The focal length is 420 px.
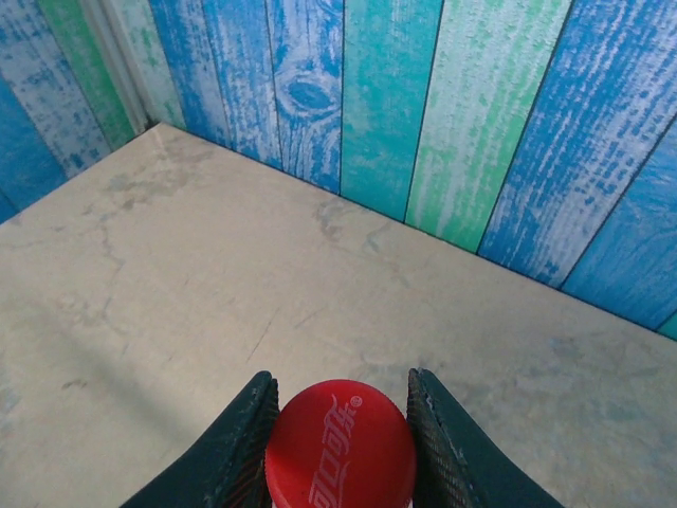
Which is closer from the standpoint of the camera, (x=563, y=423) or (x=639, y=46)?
(x=639, y=46)

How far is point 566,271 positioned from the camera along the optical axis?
43.2cm

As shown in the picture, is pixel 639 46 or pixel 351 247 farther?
pixel 351 247

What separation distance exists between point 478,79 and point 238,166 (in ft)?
1.10

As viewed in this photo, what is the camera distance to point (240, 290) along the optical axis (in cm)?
43.7

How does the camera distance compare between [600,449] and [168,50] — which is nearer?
[600,449]

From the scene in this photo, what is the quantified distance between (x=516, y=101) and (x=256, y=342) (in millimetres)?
319

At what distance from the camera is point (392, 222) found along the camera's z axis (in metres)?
0.50

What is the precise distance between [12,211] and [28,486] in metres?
0.41

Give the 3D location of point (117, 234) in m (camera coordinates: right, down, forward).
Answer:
(-0.263, -0.020, 0.491)

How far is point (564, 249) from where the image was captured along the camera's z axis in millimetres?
418

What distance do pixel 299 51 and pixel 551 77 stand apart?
9.93 inches

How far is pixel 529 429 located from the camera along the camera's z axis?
34.2cm

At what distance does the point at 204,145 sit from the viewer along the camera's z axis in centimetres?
60.1

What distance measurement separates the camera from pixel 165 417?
353 mm

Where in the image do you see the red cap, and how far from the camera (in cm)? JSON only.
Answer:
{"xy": [339, 445], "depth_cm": 7.9}

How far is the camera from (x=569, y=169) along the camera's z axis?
0.36 m

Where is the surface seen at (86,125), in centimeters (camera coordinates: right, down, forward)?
(-37.6, -18.8, 61.2)
